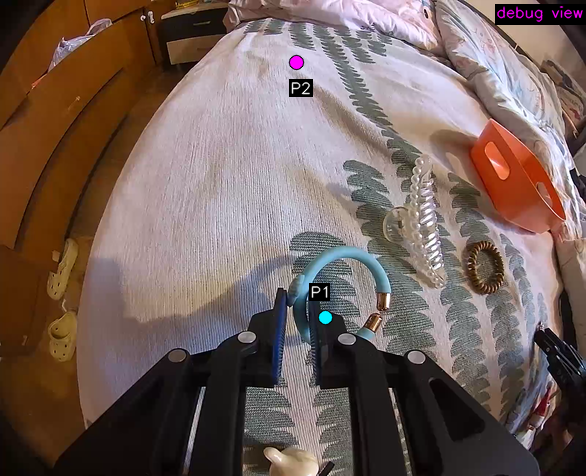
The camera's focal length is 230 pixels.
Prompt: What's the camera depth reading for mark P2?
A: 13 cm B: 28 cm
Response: B

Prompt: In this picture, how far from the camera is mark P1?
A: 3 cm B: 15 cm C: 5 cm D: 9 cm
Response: D

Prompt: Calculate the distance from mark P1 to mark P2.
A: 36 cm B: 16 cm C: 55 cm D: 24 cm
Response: A

